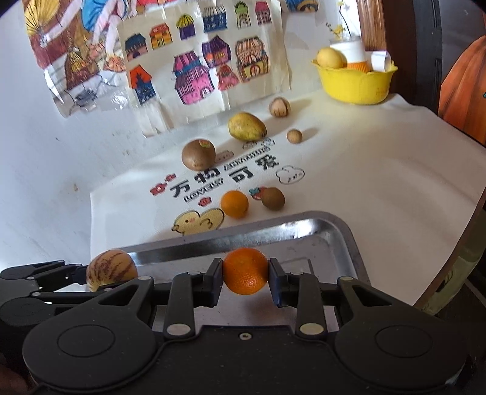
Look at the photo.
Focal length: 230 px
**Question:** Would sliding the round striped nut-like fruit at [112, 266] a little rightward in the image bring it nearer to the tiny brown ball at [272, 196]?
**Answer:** yes

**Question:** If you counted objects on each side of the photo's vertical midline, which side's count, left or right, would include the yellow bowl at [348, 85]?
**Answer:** right

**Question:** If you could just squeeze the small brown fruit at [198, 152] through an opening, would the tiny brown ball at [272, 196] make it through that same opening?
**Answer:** yes

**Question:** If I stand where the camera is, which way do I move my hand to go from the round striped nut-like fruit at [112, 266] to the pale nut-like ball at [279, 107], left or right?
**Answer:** right

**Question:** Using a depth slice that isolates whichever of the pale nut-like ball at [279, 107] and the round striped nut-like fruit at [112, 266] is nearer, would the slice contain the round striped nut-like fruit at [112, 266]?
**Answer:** yes

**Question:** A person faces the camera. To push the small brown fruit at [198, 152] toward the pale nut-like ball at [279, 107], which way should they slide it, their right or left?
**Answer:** left

